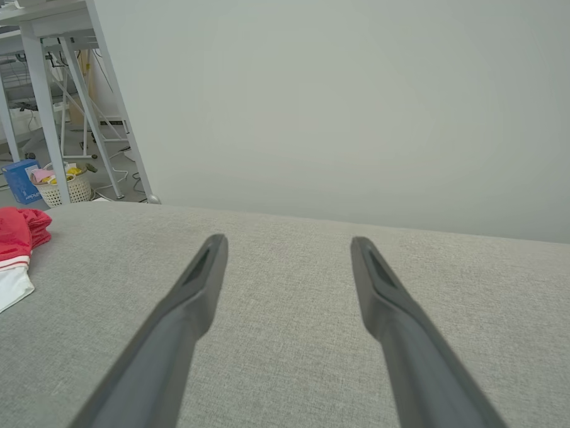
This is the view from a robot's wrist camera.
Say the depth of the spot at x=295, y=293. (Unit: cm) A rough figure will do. 31cm
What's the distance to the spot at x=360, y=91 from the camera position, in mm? 548mm
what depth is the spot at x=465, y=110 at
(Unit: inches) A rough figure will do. 20in
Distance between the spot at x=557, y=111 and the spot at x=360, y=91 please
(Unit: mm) 296mm
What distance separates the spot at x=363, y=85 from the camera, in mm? 541mm
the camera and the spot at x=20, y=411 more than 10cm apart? yes
